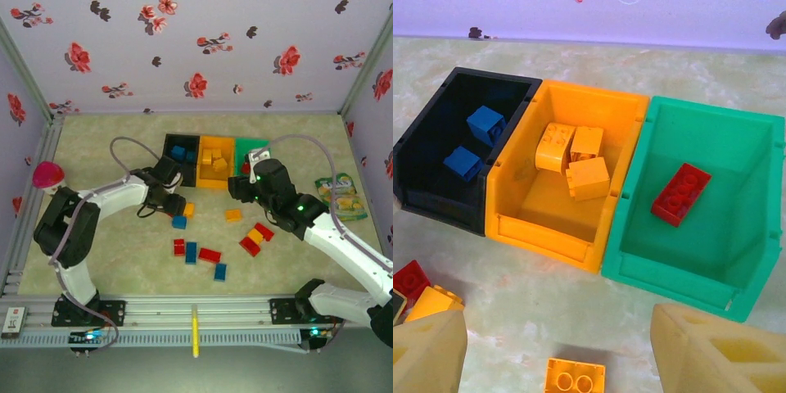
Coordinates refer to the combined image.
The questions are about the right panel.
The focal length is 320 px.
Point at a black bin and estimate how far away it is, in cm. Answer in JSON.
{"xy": [439, 205], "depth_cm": 34.1}
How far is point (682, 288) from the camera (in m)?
0.265
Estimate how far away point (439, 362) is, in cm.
7.5
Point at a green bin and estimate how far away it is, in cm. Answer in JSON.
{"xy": [673, 283], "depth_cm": 26.7}
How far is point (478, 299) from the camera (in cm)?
32.2
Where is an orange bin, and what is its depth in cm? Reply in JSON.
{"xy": [540, 234], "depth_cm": 30.2}
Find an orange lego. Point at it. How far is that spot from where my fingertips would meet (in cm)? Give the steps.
Where the fingertips would meet: at (557, 321), depth ≈ 9.3 cm
Orange lego: at (575, 377), depth ≈ 25.8 cm
Forward = object depth - fingertip depth = 25.8 - 9.3 = 16.5 cm
Right of the fingertips ≈ 1.7 cm
Down from the fingertips ≈ 11.0 cm
Distance = √(forward² + right² + down²) = √(16.5² + 1.7² + 11.0²) = 19.9 cm
